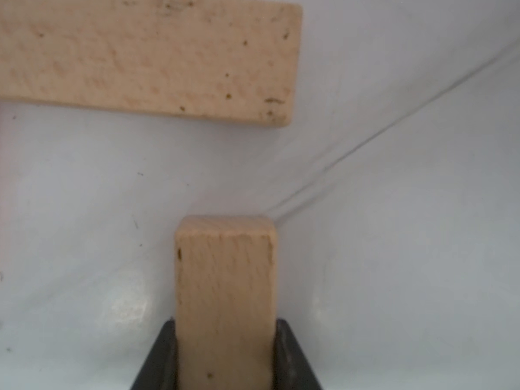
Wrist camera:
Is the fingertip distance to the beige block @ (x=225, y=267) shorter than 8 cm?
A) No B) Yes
B
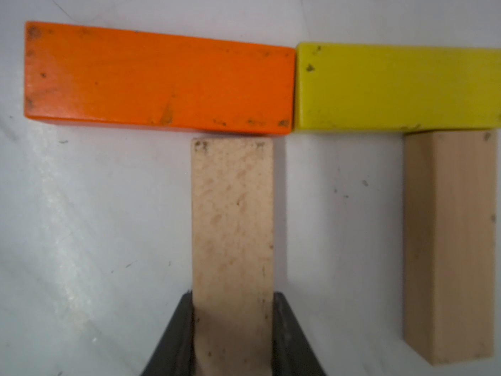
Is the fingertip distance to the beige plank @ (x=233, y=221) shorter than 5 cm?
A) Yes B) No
A
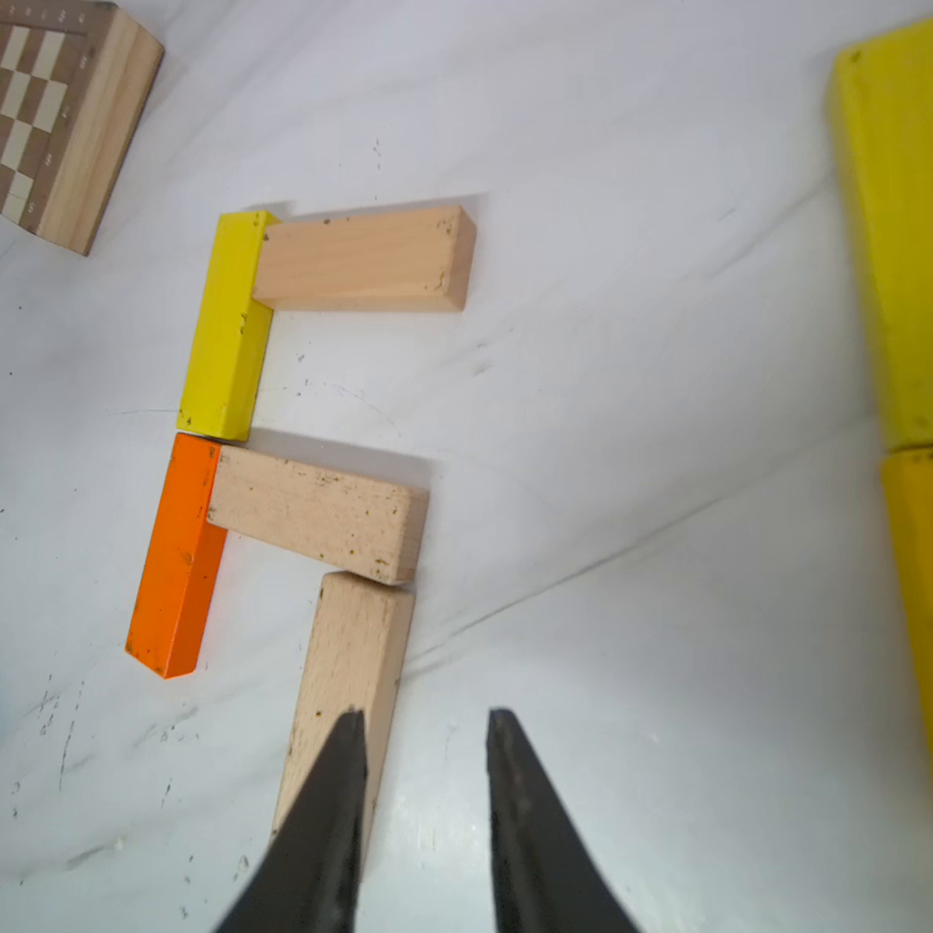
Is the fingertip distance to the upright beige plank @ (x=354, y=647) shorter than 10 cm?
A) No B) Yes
B
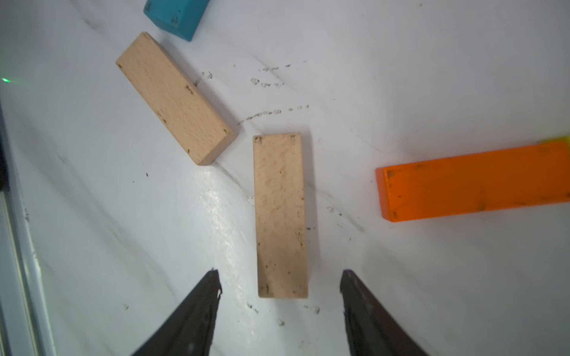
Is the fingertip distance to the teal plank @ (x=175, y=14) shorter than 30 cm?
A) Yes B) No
A
